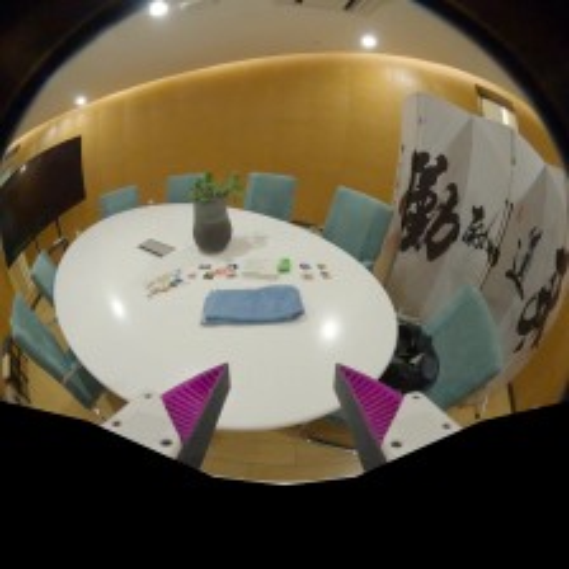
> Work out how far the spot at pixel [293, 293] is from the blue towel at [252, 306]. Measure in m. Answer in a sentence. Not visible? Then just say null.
The real-world distance between the spot at pixel [293, 293] and the blue towel at [252, 306] is approximately 0.160 metres.
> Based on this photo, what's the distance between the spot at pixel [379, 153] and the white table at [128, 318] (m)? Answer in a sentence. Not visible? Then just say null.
Taking depth into account, the spot at pixel [379, 153] and the white table at [128, 318] are 2.779 metres apart.
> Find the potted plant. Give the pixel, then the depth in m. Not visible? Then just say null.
[212, 219], 0.973 metres
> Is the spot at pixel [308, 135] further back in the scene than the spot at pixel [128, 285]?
yes
